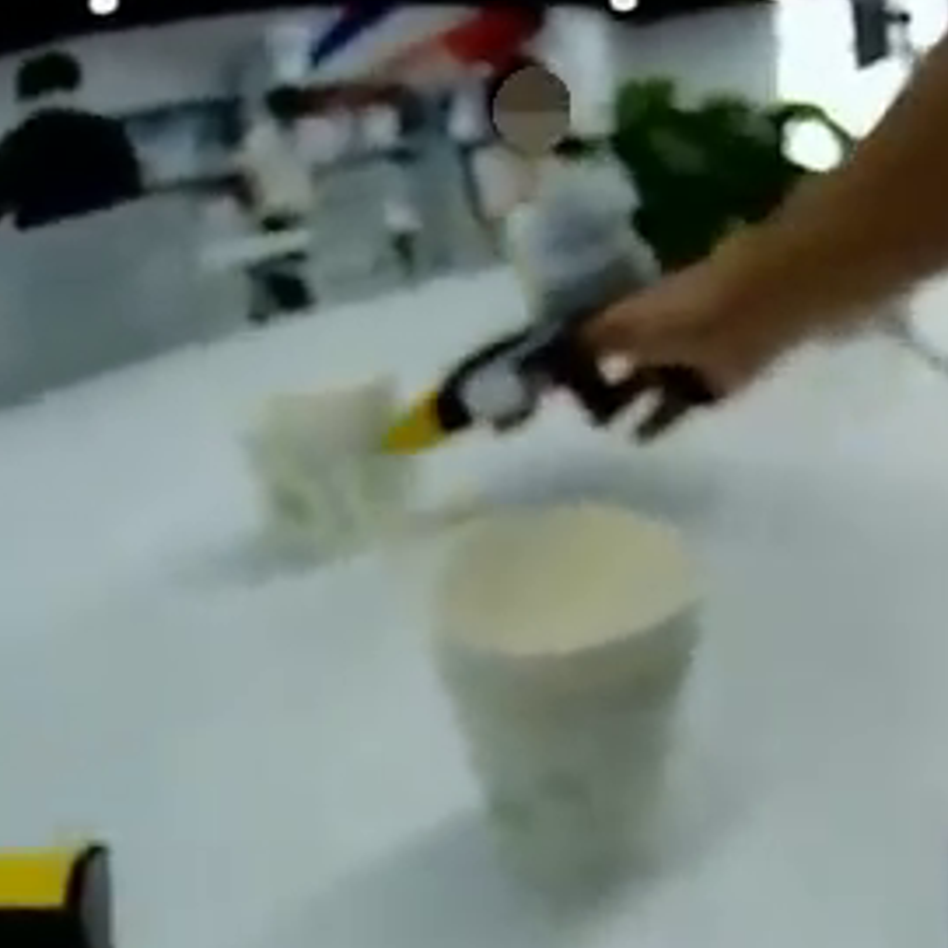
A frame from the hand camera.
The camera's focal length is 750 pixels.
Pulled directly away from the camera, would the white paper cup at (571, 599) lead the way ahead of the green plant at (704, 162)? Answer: No.
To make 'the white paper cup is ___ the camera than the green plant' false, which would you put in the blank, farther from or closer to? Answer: Farther from.
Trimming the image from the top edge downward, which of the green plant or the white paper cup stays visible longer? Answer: The white paper cup.
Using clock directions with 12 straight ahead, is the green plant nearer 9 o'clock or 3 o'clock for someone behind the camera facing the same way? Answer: 3 o'clock.
